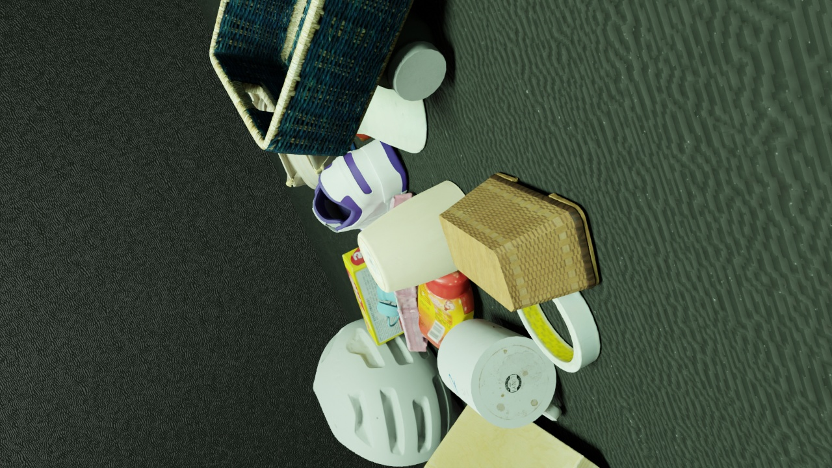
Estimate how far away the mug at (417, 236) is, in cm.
59.0
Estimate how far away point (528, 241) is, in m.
0.391
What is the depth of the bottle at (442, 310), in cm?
67.1
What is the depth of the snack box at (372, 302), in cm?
94.7
